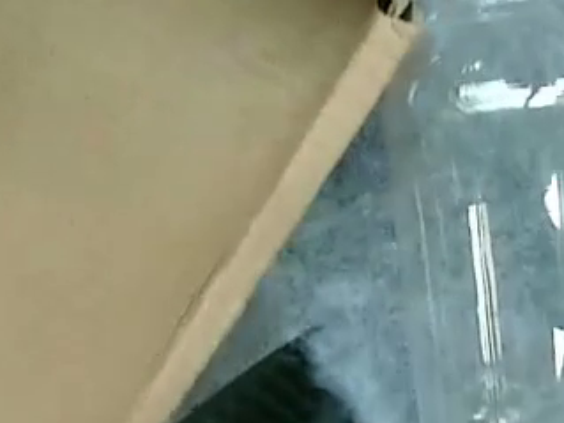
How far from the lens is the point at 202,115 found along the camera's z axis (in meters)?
0.165

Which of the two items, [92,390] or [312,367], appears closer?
[312,367]

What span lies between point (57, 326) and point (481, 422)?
9.5 cm

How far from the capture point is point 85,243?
176 mm

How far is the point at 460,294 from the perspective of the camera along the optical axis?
16.8 centimetres

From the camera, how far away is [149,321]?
17.8cm

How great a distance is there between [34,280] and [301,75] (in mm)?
73

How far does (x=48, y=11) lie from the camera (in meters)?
0.165

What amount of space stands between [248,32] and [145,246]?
1.97 inches

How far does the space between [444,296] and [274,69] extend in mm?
59

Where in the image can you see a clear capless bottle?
(511, 319)

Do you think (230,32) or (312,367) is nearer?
(312,367)

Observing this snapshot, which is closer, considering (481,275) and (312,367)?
(312,367)

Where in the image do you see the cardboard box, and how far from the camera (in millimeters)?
(60, 176), 173 millimeters

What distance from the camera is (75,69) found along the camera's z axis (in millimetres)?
167

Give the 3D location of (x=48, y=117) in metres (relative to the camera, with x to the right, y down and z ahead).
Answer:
(-0.047, -0.019, 0.170)

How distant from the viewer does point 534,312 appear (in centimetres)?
16.6

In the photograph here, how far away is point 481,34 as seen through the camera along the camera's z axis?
155mm

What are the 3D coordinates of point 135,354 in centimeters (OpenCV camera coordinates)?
(-3.1, 3.1, 18.0)
